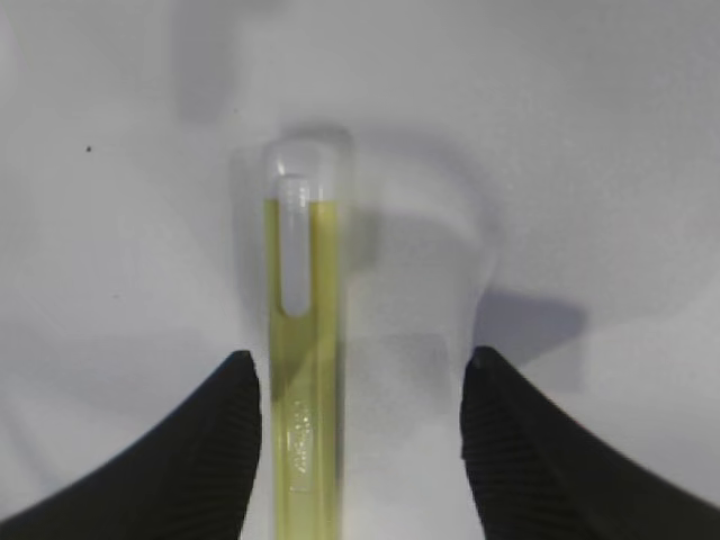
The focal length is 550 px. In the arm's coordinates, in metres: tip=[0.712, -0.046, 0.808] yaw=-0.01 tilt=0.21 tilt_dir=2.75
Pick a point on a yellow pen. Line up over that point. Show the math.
Yellow pen: at (302, 371)
Where the gripper would land: (364, 340)
Offset right in the image: about -0.014 m
Offset up in the image: about -0.007 m
Image right, in the arm's axes = (cos(yaw), sin(yaw)) = (cos(-0.01), sin(-0.01)) = (1.000, -0.010)
Image up, in the arm's axes = (-sin(yaw), cos(yaw)) = (0.010, 1.000)
Move = offset right * image right + offset up * image up = -0.014 * (1.000, -0.010) + (-0.007) * (0.010, 1.000) = (-0.014, -0.007) m
New position = tip + move = (0.712, -0.046) + (-0.014, -0.007) = (0.698, -0.053) m
Distance to move = sqrt((-0.014)^2 + (-0.007)^2) = 0.016 m
Lined up to begin with (within 0.02 m)? 0.016 < 0.02, so yes
